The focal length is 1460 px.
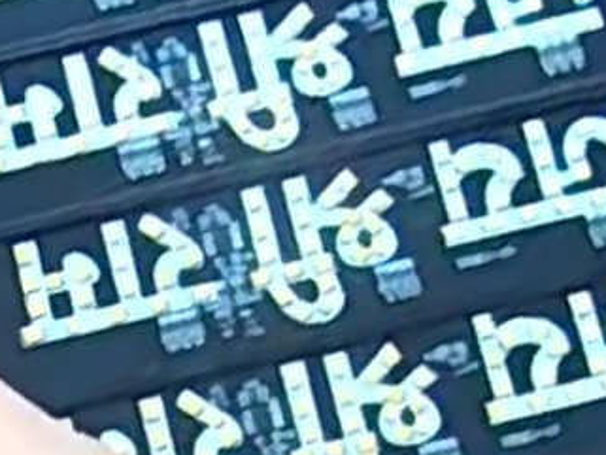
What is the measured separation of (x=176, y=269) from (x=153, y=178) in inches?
0.81

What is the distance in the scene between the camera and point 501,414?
1.033 feet

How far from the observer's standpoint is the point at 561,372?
0.318 m

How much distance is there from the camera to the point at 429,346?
0.316m

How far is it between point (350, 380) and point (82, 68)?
89mm

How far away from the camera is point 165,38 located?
0.322 meters

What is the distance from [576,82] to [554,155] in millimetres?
18

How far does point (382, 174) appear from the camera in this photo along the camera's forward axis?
322 millimetres

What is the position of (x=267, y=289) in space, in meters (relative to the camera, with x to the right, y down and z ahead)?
(-0.008, 0.013, 0.314)

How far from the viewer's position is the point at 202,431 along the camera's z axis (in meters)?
0.306

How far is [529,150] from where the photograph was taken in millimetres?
326

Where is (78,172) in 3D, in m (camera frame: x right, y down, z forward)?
(-0.049, -0.012, 0.316)

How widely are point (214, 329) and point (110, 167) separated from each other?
42 mm

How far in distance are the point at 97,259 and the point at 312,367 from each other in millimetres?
51

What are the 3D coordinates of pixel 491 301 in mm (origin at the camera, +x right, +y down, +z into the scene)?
(40, 16, 319)

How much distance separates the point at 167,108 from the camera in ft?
1.051

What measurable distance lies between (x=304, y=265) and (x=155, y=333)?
35 millimetres

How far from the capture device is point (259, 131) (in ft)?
1.053
